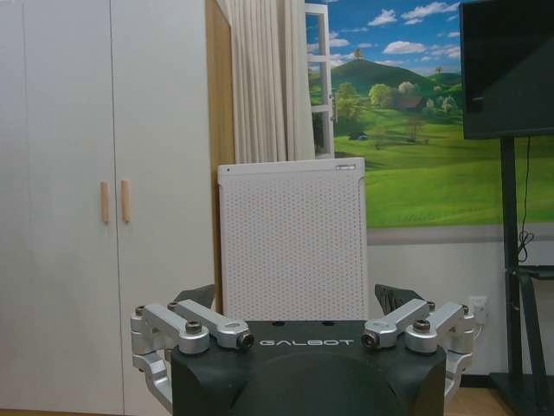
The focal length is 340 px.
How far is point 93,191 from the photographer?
1.37m

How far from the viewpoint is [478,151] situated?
1.61m

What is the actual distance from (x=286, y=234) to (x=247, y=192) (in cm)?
21.5

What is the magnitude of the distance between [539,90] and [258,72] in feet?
3.90

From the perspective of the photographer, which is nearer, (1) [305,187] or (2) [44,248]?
(1) [305,187]

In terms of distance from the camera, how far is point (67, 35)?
4.532 ft

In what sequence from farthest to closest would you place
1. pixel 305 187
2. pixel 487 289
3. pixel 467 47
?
pixel 487 289 > pixel 467 47 > pixel 305 187

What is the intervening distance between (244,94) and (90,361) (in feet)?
4.42

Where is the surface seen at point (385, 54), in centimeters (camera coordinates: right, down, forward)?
(53.6, -78.3, 168.0)

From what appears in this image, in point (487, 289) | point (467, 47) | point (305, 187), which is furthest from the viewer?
point (487, 289)

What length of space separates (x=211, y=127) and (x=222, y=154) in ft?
0.50

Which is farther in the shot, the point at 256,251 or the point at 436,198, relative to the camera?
the point at 436,198

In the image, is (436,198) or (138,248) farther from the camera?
(436,198)

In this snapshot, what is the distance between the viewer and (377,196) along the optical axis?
1.69 metres

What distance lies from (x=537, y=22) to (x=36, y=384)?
8.217ft

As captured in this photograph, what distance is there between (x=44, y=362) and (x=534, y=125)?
2219 millimetres

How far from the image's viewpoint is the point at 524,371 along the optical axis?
5.165 feet

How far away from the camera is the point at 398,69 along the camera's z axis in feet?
5.48

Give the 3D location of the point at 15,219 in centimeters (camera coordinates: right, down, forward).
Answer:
(-109.6, 3.1, 141.7)

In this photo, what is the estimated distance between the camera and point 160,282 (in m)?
1.33

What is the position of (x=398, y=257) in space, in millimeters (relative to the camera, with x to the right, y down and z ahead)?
(596, 224, 1674)

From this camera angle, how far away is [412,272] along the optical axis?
65.52 inches

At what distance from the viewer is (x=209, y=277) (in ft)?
4.26
